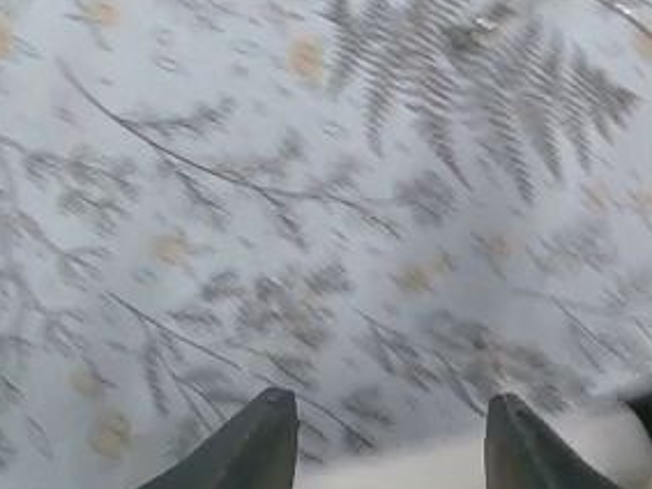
From the camera, how far is the point at <480, 224>? [centimeters] A rough figure will do.
37 centimetres
I want to know how far the point at <3, 365> is from the camera. [centimeters] A rough figure will do.
29 centimetres
Please compute the straight-line distance between the point at <402, 372> and the point at <577, 386>. [centimeters] A rough figure will do.
8 centimetres
